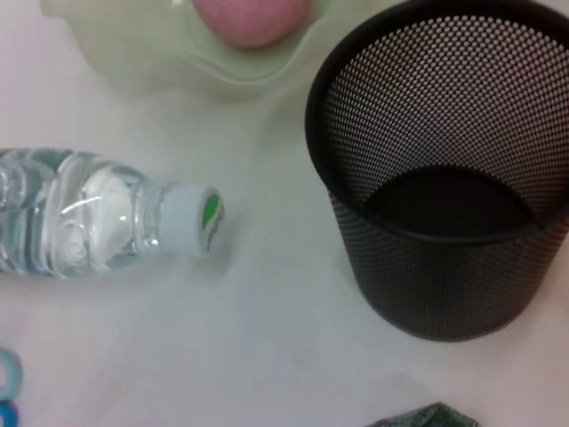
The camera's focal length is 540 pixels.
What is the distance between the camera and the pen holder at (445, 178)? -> roughly 24.9cm
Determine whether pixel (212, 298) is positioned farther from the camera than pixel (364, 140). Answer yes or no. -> yes
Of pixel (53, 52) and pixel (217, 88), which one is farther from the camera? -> pixel (53, 52)
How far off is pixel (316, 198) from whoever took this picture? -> roughly 26.7cm
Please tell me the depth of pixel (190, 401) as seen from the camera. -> roughly 23.5cm
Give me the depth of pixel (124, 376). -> roughly 24.7cm
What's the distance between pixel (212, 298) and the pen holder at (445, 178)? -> roughly 12.2cm
